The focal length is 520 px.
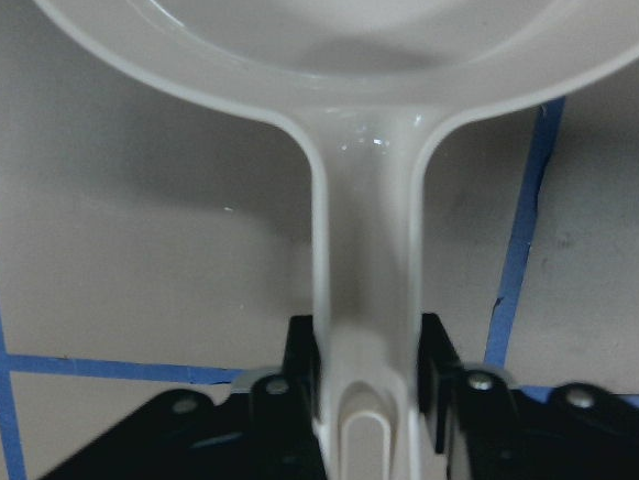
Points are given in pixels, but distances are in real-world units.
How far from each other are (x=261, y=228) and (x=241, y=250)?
14 millimetres

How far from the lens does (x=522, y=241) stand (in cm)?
22.6

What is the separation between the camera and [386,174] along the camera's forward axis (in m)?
0.158

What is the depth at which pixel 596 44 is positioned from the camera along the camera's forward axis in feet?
0.515

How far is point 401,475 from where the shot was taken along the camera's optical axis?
6.12 inches

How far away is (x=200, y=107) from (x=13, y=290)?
0.121 metres

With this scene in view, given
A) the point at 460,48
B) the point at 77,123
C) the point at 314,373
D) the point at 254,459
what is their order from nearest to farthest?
the point at 254,459, the point at 314,373, the point at 460,48, the point at 77,123

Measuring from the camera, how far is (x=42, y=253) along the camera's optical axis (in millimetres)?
229

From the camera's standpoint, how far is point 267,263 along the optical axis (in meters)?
0.230

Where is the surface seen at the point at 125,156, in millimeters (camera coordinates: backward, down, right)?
(-214, -34, -80)

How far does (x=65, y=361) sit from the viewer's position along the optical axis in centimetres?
24.7

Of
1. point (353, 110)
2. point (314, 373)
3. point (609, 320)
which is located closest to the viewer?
point (314, 373)

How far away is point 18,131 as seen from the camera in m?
0.211

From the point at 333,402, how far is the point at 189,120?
0.125 m

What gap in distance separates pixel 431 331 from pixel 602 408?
49mm

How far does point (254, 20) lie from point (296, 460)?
0.155 metres

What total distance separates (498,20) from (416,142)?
0.235 ft

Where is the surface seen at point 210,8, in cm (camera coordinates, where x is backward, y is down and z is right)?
(-18.5, -8.3, -3.9)

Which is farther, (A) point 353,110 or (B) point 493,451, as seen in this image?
(A) point 353,110

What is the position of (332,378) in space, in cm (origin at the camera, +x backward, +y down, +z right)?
(-15.6, 4.2, 0.4)

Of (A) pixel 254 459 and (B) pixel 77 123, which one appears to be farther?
(B) pixel 77 123

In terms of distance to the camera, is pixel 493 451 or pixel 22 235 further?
pixel 22 235

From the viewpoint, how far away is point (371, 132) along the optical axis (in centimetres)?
15.9
